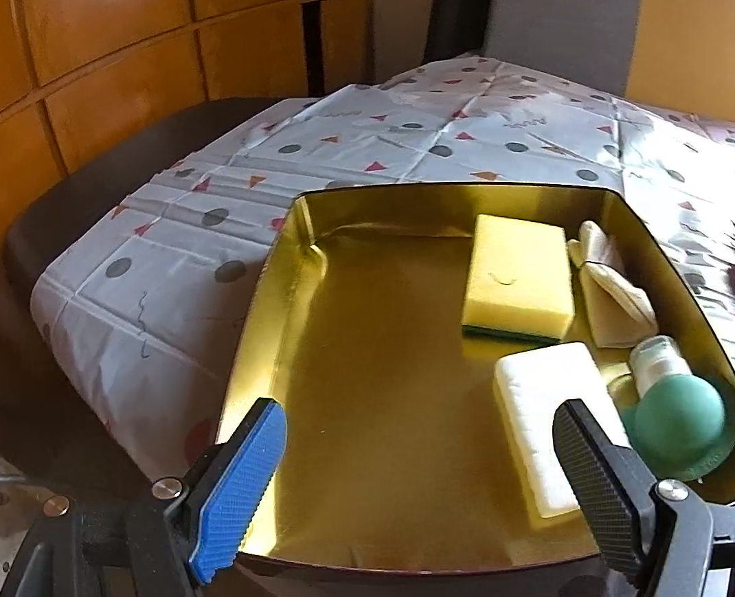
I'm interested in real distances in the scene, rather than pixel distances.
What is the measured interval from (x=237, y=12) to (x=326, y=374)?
96.0 cm

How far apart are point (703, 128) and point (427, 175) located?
2.344ft

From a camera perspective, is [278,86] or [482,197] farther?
[278,86]

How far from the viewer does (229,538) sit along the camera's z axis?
77 millimetres

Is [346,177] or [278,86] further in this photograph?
[278,86]

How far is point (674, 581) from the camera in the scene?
1.64 inches

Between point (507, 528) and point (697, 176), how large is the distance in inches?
22.44

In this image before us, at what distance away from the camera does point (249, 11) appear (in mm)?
839

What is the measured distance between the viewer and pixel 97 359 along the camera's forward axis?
29.6 centimetres

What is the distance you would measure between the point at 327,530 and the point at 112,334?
0.787ft

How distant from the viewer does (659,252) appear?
9.83 inches

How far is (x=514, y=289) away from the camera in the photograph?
25.5cm

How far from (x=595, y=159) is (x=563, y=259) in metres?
0.277

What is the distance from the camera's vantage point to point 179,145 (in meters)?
0.604

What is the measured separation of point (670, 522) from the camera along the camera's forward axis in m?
0.056

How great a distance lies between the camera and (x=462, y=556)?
0.177 metres

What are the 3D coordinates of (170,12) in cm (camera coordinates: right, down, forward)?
(-43.6, -58.5, 66.4)

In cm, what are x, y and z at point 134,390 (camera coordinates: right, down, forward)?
(-17.1, 6.7, 27.1)

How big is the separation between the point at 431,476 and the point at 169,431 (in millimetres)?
168

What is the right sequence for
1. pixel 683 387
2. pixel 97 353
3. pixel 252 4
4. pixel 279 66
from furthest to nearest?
pixel 279 66 → pixel 252 4 → pixel 97 353 → pixel 683 387

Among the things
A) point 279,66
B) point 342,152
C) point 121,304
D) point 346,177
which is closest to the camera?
point 121,304

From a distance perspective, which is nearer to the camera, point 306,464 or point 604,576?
point 604,576

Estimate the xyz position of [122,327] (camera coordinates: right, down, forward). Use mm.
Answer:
(-206, 25, 312)
